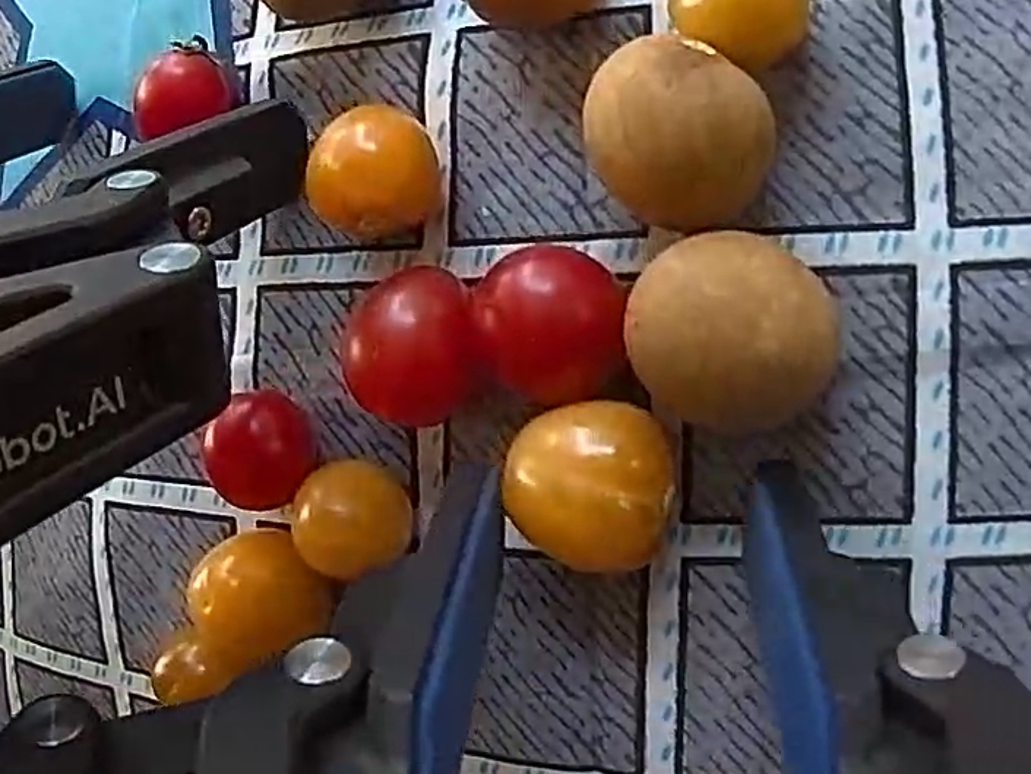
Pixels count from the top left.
Pushing the yellow cherry tomato at pixel (351, 517) from its left side in the image, would it travel toward the middle or the edge of the photo? Answer in JSON.
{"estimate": "the middle"}

If the photo were rotated 180 degrees, would the yellow cherry tomato at pixel (351, 517) be to the right or left of the brown round fruit at pixel (733, 338)? Answer in JSON.
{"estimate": "right"}

To shove the brown round fruit at pixel (733, 338) toward the middle of the image, which side of it do you press on, left or right? Answer in JSON.
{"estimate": "right"}

